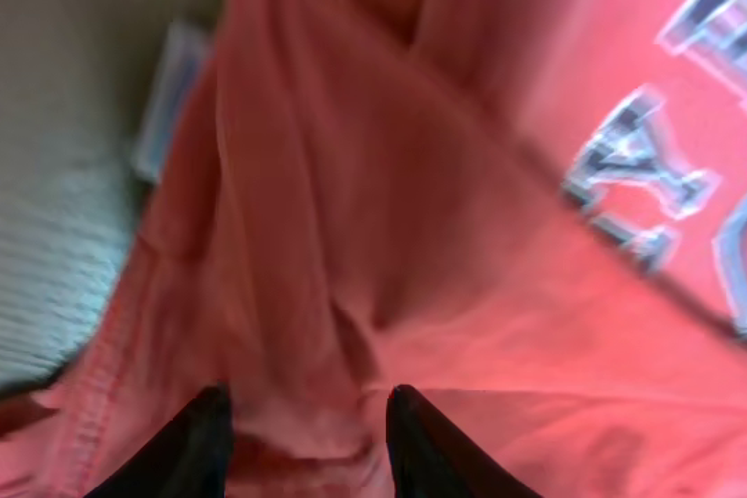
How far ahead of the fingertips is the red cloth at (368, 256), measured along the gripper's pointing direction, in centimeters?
About 3.8 centimeters.
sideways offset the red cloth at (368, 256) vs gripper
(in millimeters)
Approximately 17 millimeters to the right.
